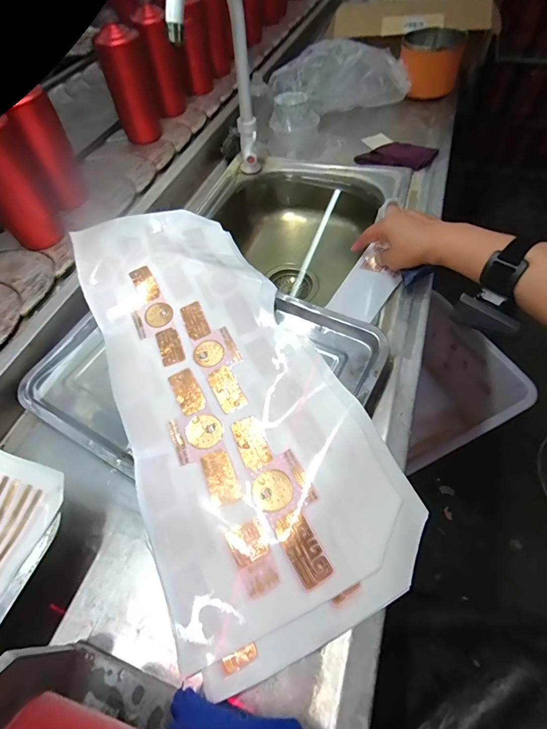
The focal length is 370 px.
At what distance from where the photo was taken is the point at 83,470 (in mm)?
403

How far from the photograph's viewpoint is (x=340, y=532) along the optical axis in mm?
339

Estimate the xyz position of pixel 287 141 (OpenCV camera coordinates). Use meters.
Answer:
(0.029, -0.466, 0.771)

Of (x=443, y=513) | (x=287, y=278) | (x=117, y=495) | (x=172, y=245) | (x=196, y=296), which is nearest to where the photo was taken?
(x=117, y=495)

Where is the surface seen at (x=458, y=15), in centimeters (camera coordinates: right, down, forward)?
(44.8, -84.7, 89.7)

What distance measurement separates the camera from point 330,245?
28.88 inches

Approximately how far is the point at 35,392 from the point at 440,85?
1027mm

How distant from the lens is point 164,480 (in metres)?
0.383

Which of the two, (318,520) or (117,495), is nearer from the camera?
(318,520)

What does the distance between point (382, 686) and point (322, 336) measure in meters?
0.370

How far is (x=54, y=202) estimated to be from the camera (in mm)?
626

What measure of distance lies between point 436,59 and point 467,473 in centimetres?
120.2

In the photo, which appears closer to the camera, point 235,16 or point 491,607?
point 235,16

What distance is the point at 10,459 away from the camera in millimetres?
343

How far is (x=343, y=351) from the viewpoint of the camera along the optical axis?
461 millimetres

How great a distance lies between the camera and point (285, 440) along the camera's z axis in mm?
396

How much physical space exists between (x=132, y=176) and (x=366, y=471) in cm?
67.9

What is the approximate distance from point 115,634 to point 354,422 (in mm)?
292

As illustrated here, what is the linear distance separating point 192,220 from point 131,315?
8.90 inches

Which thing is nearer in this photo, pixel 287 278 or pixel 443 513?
pixel 287 278

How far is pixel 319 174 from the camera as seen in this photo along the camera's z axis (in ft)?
2.425

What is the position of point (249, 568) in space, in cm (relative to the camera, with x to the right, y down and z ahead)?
(-2.1, 18.1, 32.7)

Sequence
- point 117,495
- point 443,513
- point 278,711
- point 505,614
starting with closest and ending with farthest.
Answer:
1. point 278,711
2. point 117,495
3. point 505,614
4. point 443,513
